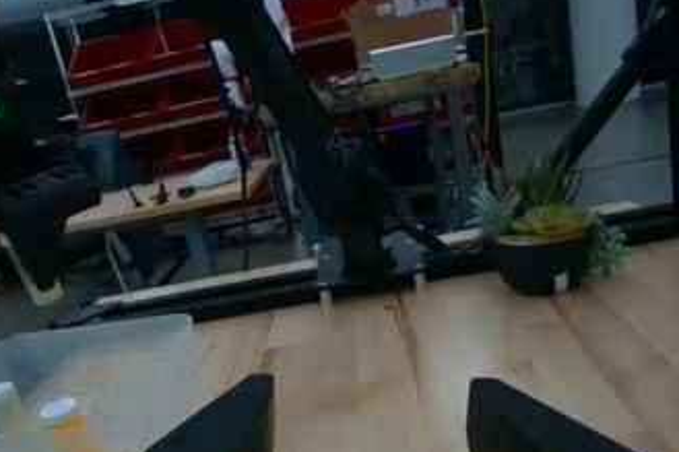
Query: Project the fingertip-to-white cap seen at x=58, y=411 vector onto the approach axis: how long is it in millimetres? Tell me briefly.
Result: About 312 mm.
Query: Should the end effector go left or right so it's aligned with the white cap seen at x=58, y=411? Tell me briefly.
Result: Easy: left.
